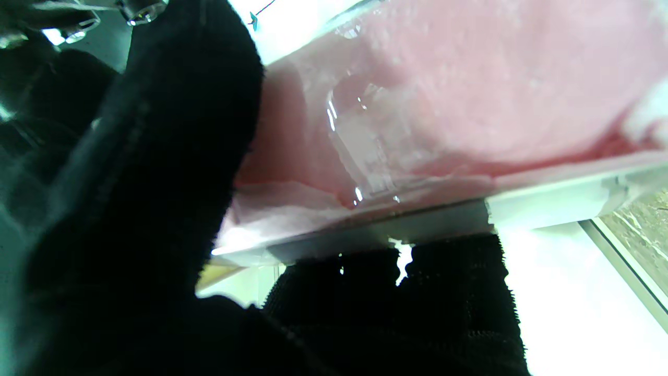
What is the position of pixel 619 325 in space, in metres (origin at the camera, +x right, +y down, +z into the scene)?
(0.401, 0.190, 0.398)

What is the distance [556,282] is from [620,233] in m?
0.14

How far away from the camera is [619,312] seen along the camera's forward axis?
1.327 ft

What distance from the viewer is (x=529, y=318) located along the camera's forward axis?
1.483 ft

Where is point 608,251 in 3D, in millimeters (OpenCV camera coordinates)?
(416, 92, 433)

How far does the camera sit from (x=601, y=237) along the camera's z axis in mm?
436

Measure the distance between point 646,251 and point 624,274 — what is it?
125mm

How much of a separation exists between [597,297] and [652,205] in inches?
8.75

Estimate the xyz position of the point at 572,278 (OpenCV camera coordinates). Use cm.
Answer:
(37.2, 13.6, 44.8)

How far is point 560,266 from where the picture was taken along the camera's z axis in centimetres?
46.2

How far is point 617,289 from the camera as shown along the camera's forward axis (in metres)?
0.42

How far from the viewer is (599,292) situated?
0.42 m

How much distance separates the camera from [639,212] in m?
0.30

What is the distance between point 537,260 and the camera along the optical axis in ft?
1.58

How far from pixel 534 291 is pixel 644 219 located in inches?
8.43

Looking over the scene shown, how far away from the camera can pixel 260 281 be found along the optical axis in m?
0.73
